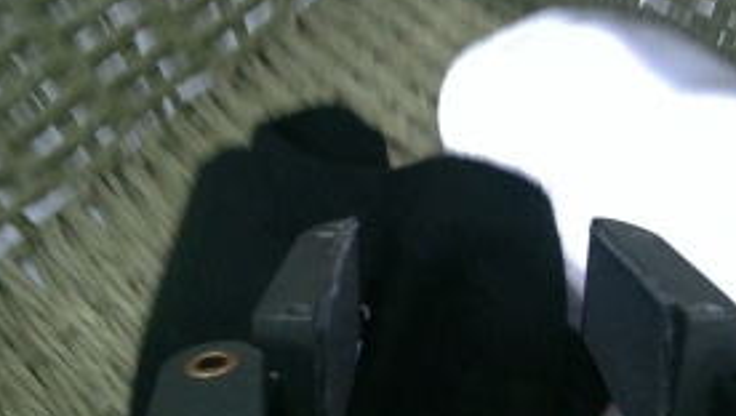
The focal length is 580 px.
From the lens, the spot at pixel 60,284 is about 16.5cm away.
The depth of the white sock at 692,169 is 12.3cm.
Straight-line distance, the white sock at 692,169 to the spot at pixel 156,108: 14.6cm.
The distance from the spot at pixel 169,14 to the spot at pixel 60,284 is 7.9cm.
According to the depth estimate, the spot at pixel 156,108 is 17.8cm from the camera.
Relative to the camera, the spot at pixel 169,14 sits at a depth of 16.4cm.
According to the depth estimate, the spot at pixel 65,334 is 15.8cm from the camera.
